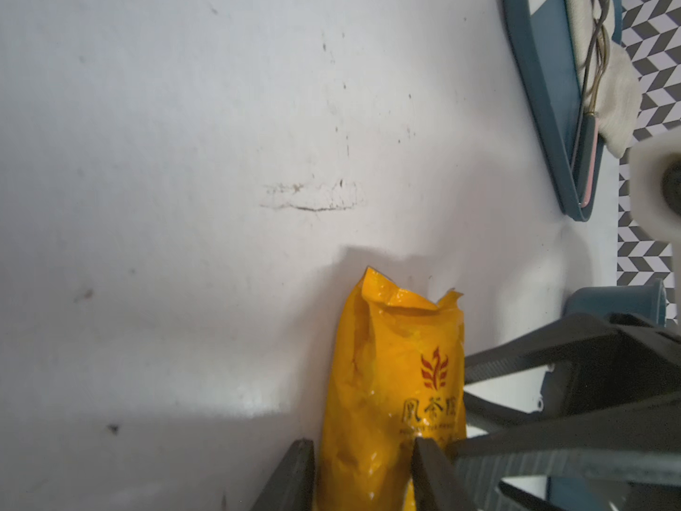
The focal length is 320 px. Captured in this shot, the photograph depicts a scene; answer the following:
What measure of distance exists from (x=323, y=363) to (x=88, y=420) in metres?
0.06

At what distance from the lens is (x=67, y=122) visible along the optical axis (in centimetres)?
5.9

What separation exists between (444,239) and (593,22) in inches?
11.48

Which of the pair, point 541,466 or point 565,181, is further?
point 565,181

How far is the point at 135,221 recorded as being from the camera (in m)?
0.07

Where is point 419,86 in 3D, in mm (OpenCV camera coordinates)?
(34, -69, 140)

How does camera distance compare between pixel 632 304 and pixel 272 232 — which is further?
pixel 632 304

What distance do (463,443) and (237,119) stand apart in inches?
4.70

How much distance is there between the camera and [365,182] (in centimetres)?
11.7

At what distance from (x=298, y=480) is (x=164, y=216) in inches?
2.57

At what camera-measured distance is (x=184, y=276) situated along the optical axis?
0.07 metres

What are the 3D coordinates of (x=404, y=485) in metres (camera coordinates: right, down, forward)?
(0.019, 0.066, 0.097)

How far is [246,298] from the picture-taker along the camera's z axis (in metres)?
0.08

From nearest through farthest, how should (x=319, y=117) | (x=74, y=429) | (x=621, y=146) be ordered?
(x=74, y=429)
(x=319, y=117)
(x=621, y=146)

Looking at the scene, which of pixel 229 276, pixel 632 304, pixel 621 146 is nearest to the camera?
pixel 229 276

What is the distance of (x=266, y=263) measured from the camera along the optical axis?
0.289ft

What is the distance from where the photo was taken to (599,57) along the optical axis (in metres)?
0.32

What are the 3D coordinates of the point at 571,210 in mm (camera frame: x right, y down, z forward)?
(211, -39, 296)

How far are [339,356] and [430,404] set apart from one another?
34 mm

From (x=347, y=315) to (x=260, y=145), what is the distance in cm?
5.6

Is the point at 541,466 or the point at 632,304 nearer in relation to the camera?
the point at 541,466

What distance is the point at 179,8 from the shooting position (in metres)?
0.07

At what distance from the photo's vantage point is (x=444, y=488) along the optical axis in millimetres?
69
